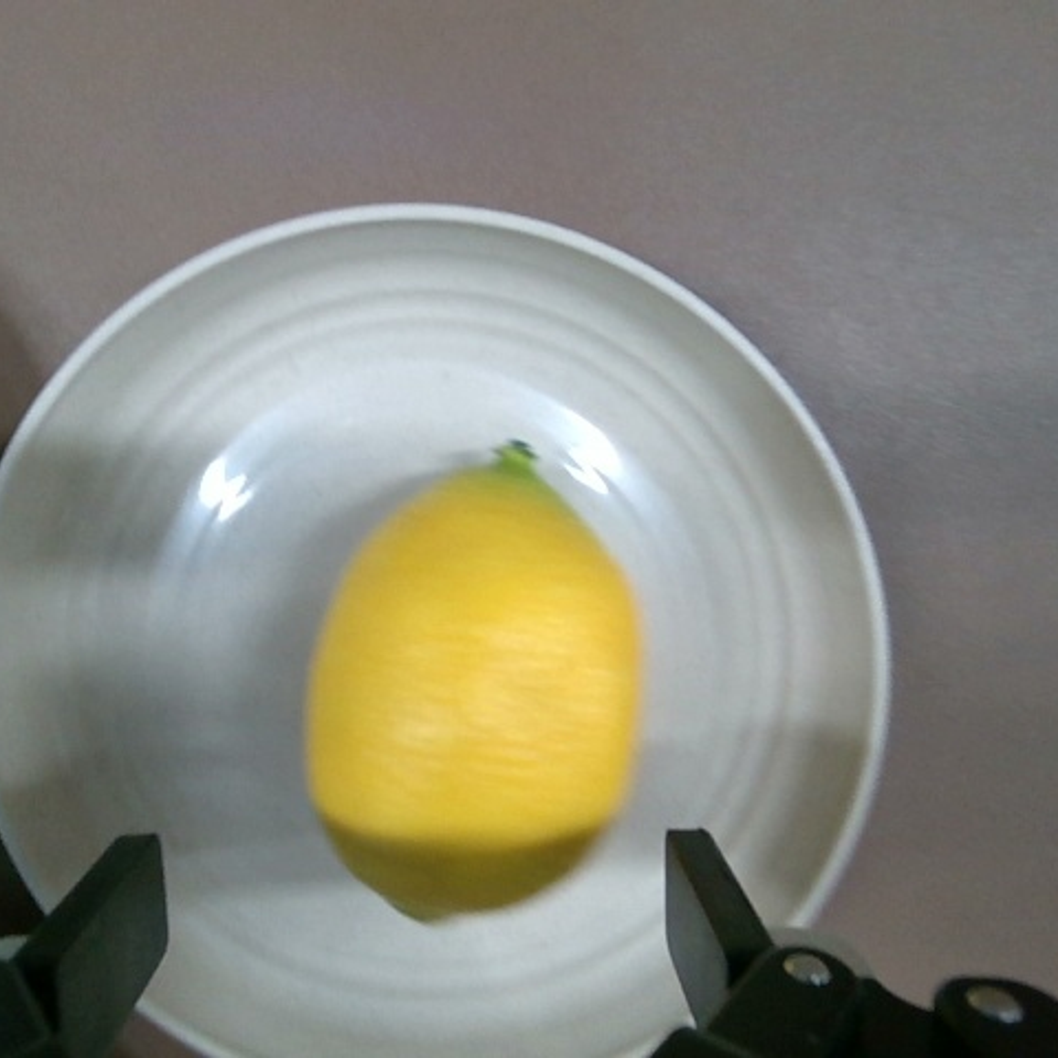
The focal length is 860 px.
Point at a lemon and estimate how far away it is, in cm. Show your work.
Position in the image: (474, 671)
Opposite edges: (320, 812), (627, 582)
Apparent span = sqrt((627 - 320)^2 + (812 - 582)^2) = 384 px
Actual span ≈ 6.3 cm
Depth = focal length * actual span / apparent span = 860 * 6.3 / 384 = 14.1 cm
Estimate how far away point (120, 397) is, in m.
0.175
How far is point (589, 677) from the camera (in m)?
0.134
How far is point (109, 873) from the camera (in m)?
0.131
